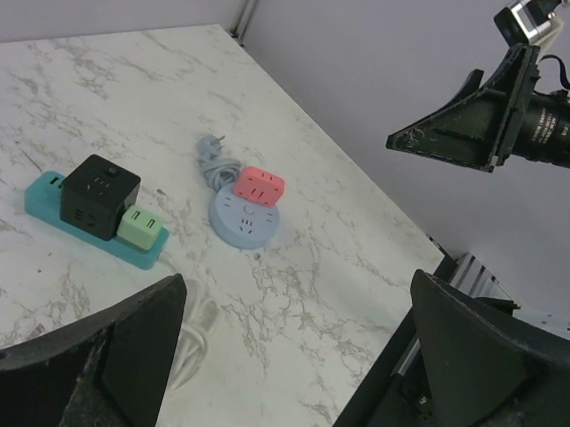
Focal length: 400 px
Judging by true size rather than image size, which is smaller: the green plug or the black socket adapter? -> The green plug.
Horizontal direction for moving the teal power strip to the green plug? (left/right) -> Right.
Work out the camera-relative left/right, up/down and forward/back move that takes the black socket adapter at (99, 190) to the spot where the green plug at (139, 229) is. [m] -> Right 0.03 m / down 0.04 m / forward 0.02 m.
